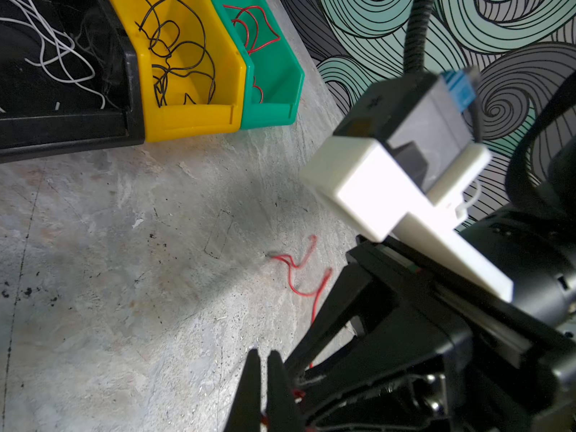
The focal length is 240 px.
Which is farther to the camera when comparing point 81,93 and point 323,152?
point 81,93

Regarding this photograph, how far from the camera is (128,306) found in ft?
0.597

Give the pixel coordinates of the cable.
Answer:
(291,281)

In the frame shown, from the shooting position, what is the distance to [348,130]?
0.089 meters

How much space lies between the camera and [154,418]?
0.169 metres

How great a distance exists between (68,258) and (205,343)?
13.0cm

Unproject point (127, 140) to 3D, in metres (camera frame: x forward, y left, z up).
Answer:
(0.197, 0.139, 0.061)

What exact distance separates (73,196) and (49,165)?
0.095ft

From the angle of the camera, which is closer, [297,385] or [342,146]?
[342,146]

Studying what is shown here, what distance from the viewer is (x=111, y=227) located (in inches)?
7.57

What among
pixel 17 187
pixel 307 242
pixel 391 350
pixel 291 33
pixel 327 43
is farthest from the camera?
pixel 327 43

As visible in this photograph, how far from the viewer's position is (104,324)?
0.549 feet

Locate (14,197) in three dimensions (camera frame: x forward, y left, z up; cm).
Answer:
(15.5, 20.1, 1.3)

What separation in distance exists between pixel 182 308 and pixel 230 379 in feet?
0.249

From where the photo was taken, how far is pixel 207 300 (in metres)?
0.229

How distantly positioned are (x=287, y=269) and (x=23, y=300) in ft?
0.809

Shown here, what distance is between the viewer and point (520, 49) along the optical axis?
1.589 feet

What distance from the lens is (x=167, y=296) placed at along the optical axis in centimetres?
20.5
